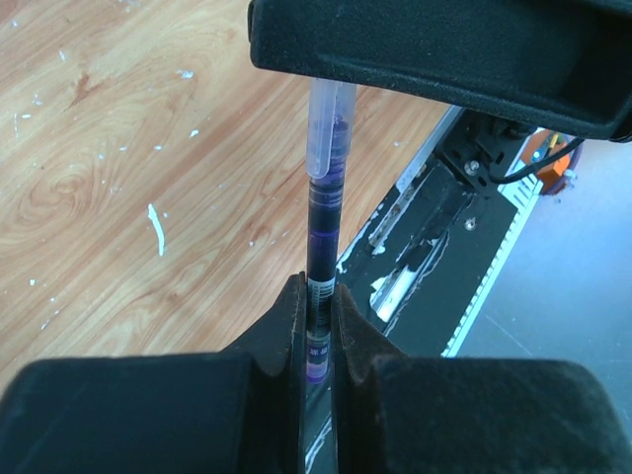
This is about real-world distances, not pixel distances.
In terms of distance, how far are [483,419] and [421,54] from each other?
70mm

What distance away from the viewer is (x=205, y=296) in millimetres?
253

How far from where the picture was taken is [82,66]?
0.24 metres

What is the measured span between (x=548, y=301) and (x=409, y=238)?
0.17 metres

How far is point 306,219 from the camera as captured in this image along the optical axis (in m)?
0.29

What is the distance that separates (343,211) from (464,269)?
0.400ft

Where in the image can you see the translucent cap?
(329,128)

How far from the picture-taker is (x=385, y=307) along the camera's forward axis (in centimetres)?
30.2

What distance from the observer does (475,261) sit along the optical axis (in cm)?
34.0

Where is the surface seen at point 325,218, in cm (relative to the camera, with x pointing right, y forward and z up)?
(0.1, 11.2, 0.6)

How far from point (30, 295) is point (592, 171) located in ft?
1.71

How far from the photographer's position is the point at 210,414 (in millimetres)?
31

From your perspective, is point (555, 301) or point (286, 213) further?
point (555, 301)

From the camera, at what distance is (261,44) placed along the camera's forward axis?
73 mm

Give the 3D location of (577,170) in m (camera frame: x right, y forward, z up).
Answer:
(0.276, 0.412, 0.076)

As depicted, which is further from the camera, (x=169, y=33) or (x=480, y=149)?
(x=480, y=149)

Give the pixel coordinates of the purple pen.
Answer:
[321, 247]

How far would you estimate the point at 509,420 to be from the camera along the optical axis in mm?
30
